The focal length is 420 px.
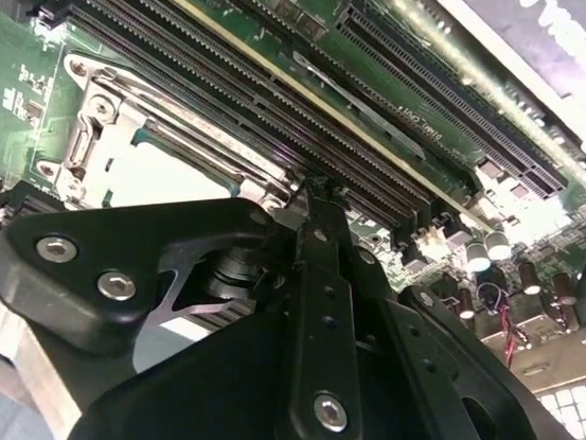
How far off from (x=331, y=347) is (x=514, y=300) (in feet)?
0.453

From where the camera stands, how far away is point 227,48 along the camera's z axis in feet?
0.411

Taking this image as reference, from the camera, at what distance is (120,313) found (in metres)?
0.066

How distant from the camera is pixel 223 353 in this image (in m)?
0.072

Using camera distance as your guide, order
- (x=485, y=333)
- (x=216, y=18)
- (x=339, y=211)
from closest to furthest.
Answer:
(x=216, y=18) → (x=339, y=211) → (x=485, y=333)

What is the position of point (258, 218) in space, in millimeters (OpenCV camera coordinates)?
(-10, 0, 117)

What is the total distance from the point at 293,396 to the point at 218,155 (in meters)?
0.106

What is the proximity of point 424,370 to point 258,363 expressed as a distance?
32 millimetres

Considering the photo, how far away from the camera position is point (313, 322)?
0.079 m

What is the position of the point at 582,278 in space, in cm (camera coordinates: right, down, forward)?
(11.7, 2.4, 16.9)

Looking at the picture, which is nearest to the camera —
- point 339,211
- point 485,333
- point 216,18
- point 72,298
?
point 72,298

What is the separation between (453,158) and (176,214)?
0.094 m

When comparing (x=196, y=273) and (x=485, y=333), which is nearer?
(x=196, y=273)

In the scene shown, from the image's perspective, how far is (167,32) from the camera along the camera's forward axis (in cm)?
12.4

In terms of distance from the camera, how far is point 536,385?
0.562 feet

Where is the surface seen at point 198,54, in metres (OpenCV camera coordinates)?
(-0.029, -0.050, 0.128)

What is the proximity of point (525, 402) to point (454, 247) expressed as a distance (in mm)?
66

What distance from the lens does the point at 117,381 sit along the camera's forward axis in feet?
0.218

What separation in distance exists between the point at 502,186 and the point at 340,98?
0.064 metres

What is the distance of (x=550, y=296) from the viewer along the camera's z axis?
17.2 cm

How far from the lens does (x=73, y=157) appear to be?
15.9 cm

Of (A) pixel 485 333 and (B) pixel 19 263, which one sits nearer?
(B) pixel 19 263
